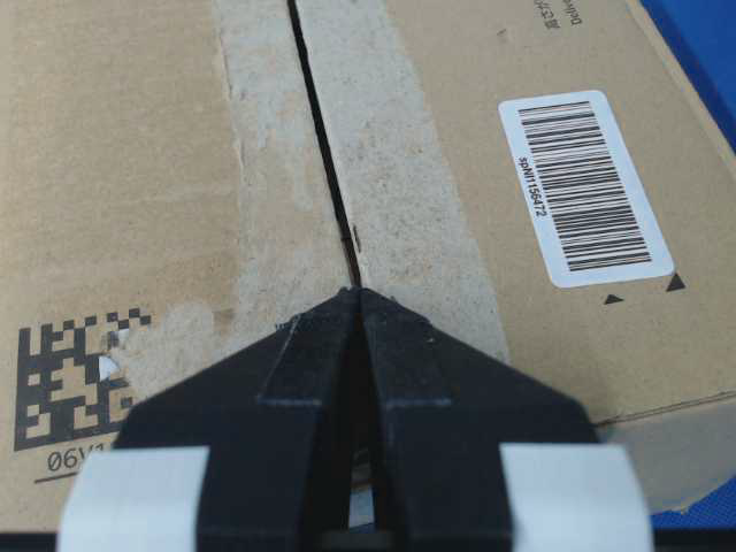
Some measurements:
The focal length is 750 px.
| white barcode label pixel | column 585, row 188 |
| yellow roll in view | no |
